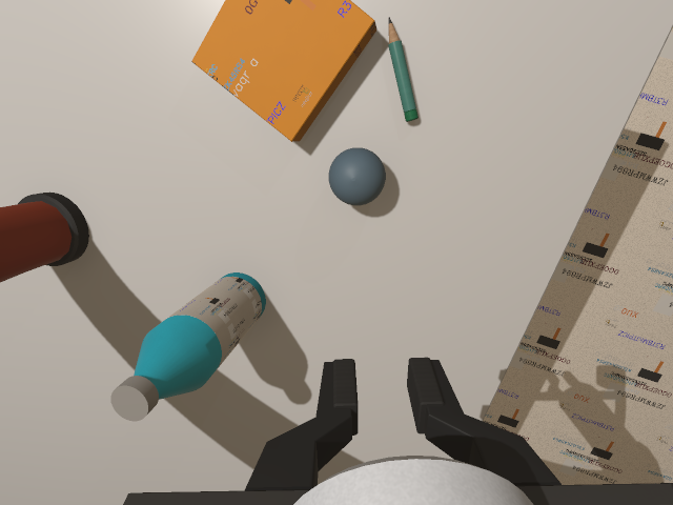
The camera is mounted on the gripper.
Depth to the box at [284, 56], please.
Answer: Around 0.375 m
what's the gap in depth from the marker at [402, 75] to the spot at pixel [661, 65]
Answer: Around 0.484 m
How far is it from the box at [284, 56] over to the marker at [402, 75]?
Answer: Around 0.112 m
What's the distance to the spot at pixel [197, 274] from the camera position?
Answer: Around 0.490 m
